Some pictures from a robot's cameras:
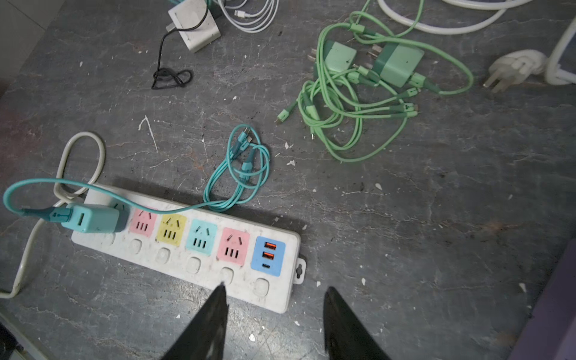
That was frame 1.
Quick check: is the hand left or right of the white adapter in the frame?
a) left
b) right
b
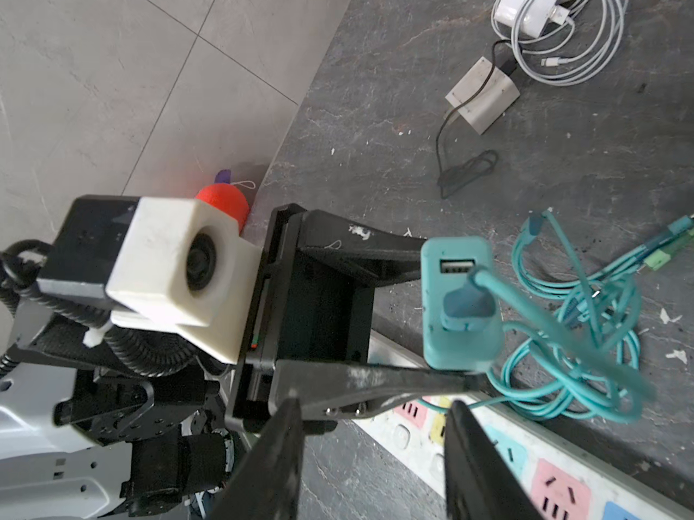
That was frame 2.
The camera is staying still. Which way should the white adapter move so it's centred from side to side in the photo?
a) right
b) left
b
